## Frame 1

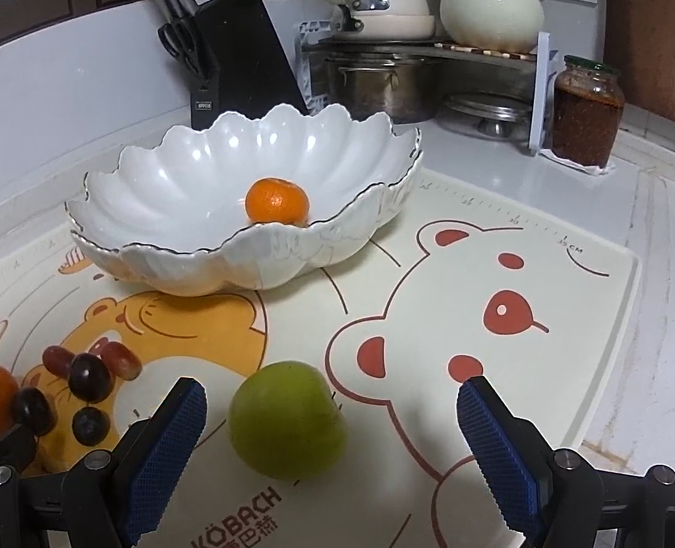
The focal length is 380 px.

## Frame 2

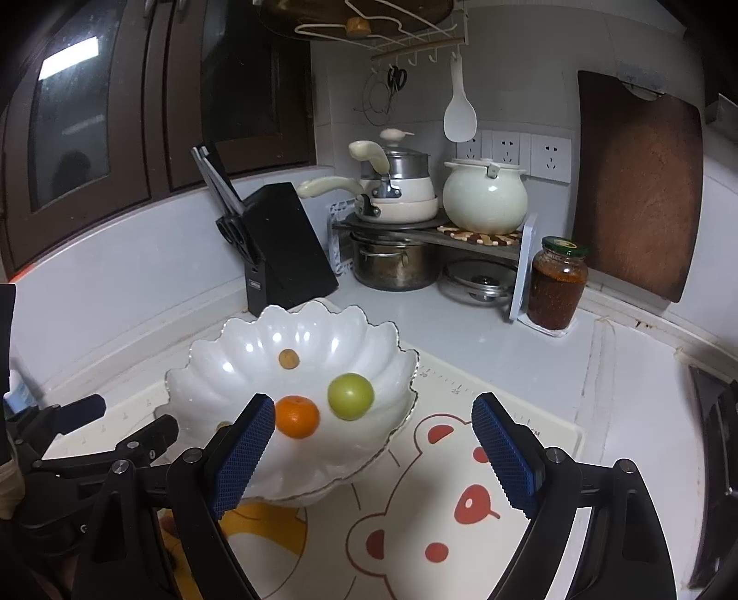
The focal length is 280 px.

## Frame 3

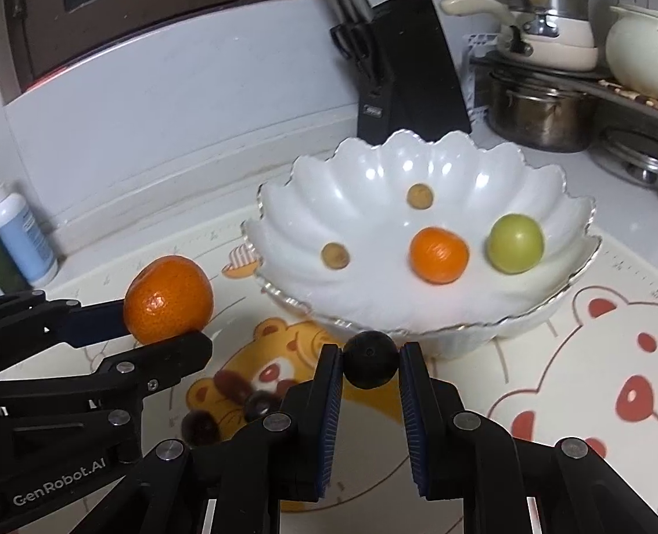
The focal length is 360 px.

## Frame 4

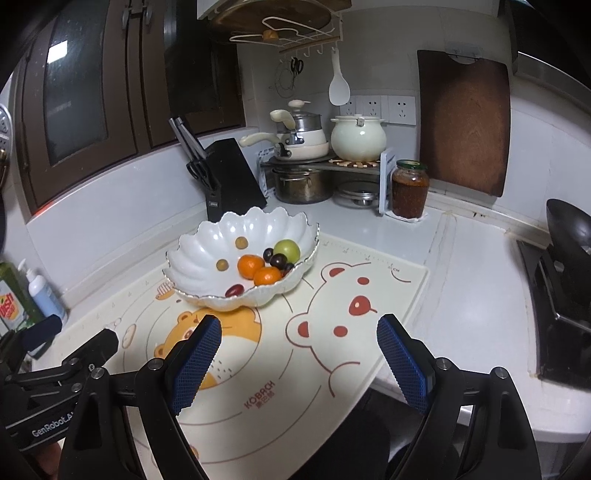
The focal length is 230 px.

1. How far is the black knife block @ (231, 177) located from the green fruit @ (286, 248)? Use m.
0.290 meters
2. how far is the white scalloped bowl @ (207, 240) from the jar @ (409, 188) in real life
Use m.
0.489 meters
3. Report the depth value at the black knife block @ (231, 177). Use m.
0.549 meters
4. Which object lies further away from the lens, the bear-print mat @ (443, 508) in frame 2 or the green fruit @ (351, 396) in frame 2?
the green fruit
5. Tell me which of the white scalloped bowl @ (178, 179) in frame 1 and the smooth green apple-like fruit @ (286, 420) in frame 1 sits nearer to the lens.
the smooth green apple-like fruit
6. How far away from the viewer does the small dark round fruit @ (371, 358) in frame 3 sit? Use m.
0.116 meters
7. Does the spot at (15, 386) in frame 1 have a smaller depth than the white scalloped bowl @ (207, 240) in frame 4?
yes
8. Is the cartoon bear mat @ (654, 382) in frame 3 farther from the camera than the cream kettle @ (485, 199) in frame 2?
no
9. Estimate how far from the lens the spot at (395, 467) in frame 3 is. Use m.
0.182 meters
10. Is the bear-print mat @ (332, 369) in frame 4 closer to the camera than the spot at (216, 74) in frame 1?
yes
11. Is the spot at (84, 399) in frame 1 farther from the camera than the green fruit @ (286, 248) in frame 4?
no
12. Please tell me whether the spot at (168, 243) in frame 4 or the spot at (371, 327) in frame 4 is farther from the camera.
the spot at (168, 243) in frame 4
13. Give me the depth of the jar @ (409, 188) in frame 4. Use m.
0.498 meters
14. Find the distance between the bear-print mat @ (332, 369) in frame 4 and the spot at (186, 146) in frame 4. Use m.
0.574 meters
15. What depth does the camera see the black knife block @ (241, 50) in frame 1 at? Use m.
0.427 meters
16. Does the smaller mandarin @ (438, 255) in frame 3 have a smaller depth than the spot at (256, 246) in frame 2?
yes
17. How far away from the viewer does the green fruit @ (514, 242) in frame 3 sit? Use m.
0.248 meters
